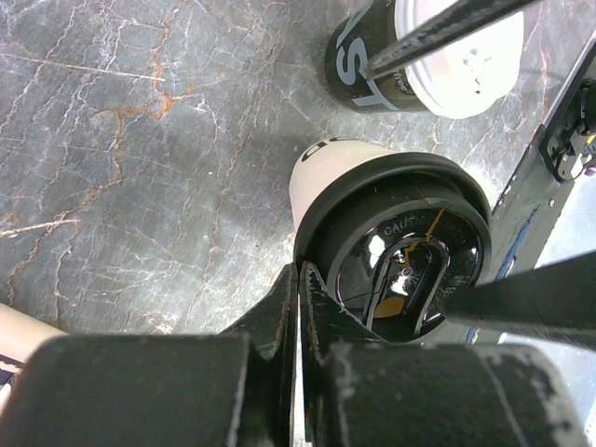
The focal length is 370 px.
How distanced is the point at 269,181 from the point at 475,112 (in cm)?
13.0

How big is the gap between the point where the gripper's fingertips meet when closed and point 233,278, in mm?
101

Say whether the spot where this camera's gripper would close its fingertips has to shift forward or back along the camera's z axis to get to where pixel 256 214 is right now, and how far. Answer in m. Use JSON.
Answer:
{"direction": "forward", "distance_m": 0.093}

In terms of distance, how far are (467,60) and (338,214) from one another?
0.117 m

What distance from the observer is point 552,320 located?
0.359ft

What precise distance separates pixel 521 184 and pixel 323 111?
27.9cm

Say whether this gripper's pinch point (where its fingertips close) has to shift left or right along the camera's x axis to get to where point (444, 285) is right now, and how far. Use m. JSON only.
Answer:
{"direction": "right", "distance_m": 0.061}

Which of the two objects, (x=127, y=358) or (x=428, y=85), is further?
(x=428, y=85)

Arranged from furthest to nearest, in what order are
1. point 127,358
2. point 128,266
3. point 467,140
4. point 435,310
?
point 467,140
point 128,266
point 435,310
point 127,358

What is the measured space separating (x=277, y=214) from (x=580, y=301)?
6.92 inches

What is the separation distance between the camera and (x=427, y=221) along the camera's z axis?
136 millimetres

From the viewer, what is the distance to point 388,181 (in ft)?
0.449

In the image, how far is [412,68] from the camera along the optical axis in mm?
178

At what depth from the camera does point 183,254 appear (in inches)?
8.65

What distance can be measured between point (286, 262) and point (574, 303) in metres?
0.176

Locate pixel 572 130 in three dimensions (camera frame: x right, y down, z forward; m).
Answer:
(0.322, -0.113, 0.433)

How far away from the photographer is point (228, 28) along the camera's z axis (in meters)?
0.219

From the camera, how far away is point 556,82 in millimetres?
428

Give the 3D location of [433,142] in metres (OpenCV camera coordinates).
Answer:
(0.117, -0.074, 0.326)

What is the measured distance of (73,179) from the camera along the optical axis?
0.609 ft

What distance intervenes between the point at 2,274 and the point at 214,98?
0.143m

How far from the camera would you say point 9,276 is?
0.176 meters

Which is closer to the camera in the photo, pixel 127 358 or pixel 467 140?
pixel 127 358

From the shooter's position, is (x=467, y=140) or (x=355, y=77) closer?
(x=355, y=77)

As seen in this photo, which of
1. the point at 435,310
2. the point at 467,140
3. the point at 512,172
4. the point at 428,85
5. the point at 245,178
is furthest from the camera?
the point at 512,172

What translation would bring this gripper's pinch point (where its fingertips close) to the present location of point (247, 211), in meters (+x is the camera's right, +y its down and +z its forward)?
(-0.035, -0.027, 0.089)

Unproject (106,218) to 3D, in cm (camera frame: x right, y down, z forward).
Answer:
(-10.6, -0.3, 19.6)
